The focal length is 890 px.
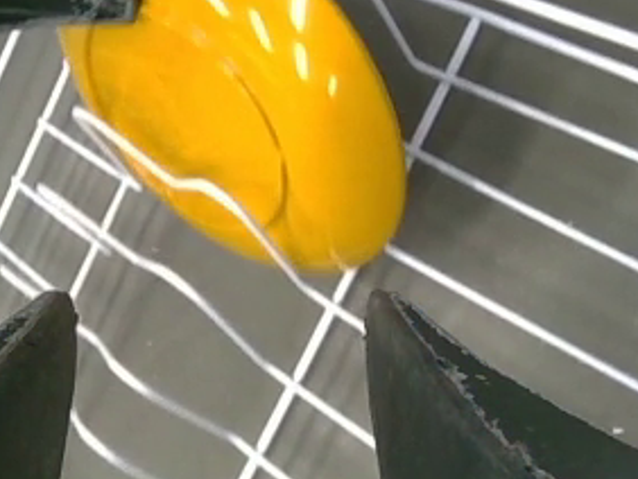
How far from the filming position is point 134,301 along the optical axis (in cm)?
38.3

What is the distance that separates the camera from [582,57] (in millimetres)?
299

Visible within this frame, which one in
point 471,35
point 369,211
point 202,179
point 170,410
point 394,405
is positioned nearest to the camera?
point 394,405

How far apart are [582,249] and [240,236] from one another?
0.365ft

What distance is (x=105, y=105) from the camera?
28.4 centimetres

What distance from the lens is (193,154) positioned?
27.1 cm

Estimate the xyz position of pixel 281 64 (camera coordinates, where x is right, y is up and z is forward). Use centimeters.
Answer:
(-1.0, 4.7, 23.5)

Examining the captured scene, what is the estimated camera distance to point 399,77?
0.333 m

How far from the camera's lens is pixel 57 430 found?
0.129 metres

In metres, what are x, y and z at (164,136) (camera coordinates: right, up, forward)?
(-0.049, 0.032, 0.275)

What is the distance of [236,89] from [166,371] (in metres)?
0.163

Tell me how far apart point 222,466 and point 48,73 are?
0.207m

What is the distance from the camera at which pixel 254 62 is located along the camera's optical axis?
9.40 inches

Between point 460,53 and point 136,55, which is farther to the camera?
point 460,53

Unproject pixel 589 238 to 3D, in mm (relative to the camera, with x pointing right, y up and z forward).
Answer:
(86, 1, 294)

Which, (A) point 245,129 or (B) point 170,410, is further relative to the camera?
(B) point 170,410

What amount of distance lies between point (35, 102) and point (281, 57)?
0.233m

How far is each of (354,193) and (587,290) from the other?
9.4cm

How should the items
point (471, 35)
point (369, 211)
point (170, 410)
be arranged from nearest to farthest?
point (369, 211)
point (471, 35)
point (170, 410)

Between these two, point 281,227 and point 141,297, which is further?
point 141,297

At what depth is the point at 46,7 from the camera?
0.241 meters

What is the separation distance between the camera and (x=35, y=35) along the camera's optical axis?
0.431 m

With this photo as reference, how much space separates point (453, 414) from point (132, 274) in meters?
0.305
